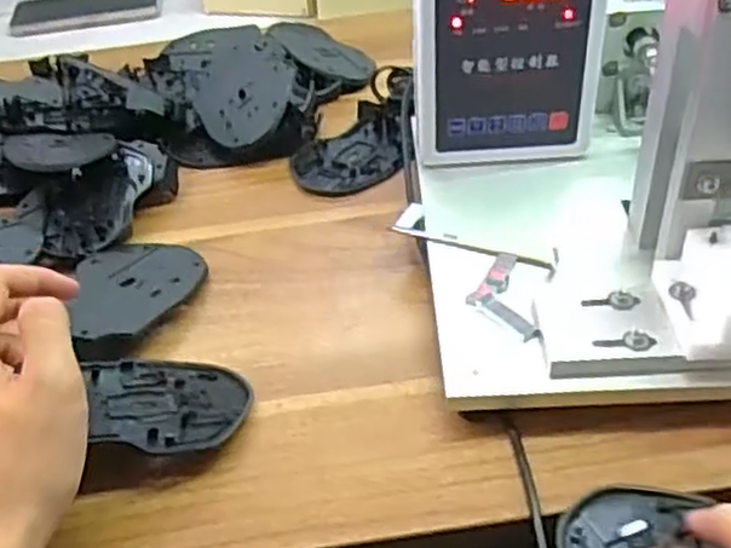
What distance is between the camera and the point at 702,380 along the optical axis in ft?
1.294

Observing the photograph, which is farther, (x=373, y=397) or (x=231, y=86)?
(x=231, y=86)

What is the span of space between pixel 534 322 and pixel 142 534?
0.706ft

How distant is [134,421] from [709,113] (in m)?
0.299

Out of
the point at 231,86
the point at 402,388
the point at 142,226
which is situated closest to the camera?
the point at 402,388

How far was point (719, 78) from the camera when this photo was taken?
381 mm

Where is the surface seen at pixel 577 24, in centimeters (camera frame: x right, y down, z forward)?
(12.1, -14.2, 50.1)

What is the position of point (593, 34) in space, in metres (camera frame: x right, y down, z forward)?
(0.132, -0.139, 0.508)

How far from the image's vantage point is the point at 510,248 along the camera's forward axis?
48.2 centimetres

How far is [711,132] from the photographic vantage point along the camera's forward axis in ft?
1.293

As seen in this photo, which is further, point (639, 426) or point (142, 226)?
point (142, 226)

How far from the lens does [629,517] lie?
35.9cm

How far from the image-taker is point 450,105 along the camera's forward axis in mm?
532

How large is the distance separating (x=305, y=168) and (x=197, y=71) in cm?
17.4

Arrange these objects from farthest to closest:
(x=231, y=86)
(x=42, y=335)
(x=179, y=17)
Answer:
1. (x=179, y=17)
2. (x=231, y=86)
3. (x=42, y=335)

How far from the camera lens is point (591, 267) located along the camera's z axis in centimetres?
46.2

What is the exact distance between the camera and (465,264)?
473 millimetres

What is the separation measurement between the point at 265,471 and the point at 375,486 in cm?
5.4

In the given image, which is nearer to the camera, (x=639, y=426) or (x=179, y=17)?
(x=639, y=426)

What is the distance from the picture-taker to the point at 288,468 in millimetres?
402

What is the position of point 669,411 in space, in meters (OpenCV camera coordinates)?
(0.143, 0.066, 0.406)

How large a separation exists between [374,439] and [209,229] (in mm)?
211
